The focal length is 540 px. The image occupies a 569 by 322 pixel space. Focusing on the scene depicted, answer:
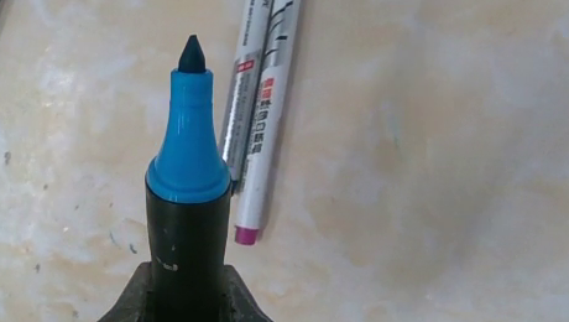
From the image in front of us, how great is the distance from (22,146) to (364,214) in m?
0.16

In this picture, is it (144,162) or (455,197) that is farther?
(144,162)

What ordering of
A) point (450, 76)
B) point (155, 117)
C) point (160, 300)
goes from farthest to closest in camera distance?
point (155, 117), point (450, 76), point (160, 300)

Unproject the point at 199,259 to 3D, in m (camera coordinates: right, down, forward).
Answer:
(-0.017, 0.019, 0.103)

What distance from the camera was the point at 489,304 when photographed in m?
0.21

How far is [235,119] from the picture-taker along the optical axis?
0.716 feet

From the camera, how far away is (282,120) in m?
0.22

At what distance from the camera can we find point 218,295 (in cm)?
11.1

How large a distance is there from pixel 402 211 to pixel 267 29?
8.9 cm

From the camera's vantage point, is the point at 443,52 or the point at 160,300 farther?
the point at 443,52

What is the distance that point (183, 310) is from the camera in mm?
108

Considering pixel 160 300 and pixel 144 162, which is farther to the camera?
pixel 144 162

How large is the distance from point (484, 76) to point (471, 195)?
0.144 ft

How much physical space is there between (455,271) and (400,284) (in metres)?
0.02

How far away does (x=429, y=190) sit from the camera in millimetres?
215

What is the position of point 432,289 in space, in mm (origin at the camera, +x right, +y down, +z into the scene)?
(57, 50, 216)

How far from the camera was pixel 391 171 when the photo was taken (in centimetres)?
21.7

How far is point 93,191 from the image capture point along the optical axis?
0.24 m

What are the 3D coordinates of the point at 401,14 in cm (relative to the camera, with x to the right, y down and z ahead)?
(4.3, -5.5, 21.5)

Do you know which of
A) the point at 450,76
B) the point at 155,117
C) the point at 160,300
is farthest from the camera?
the point at 155,117

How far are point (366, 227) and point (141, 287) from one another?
12.4 cm

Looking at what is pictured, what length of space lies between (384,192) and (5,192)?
179 mm

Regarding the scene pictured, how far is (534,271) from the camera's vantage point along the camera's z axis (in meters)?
0.21
